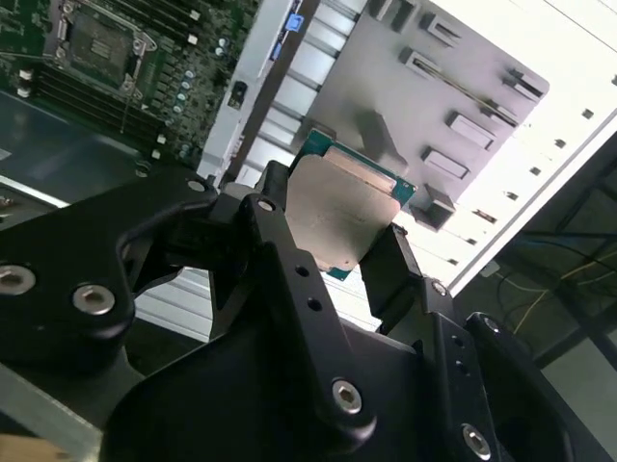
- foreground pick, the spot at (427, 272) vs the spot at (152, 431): the spot at (152, 431)
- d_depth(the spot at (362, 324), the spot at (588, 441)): 53.4 centimetres
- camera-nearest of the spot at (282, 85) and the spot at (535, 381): the spot at (535, 381)
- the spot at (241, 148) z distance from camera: 44.2 centimetres
